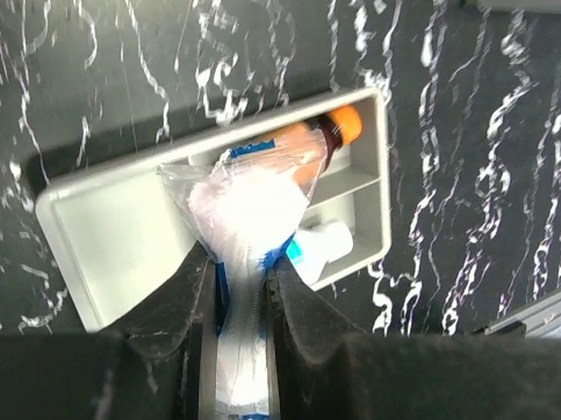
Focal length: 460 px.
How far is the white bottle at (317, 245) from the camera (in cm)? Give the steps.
Physical size ≈ 3.1 cm
Opposite edges: (304, 230), (331, 260)
Size in the image = √((331 - 304)² + (260 - 230)²) = 40 px
Distance = focal length × physical size / size in the image = 460 × 3.1 / 40 = 35.6 cm
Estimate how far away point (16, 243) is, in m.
0.272
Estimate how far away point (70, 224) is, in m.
0.282
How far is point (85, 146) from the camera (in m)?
0.272
